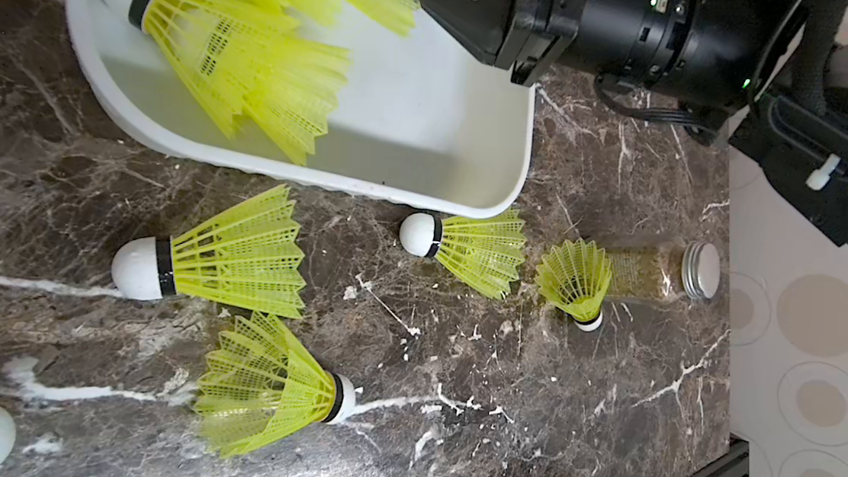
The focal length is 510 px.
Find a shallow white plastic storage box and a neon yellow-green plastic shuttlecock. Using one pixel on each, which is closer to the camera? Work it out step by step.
Shallow white plastic storage box: at (425, 143), depth: about 35.9 cm
Neon yellow-green plastic shuttlecock: at (573, 276), depth: about 43.4 cm
Compare the depths: 35.9 < 43.4
Closer: shallow white plastic storage box
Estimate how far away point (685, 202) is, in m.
0.641
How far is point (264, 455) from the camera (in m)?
0.282
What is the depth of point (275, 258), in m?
0.234
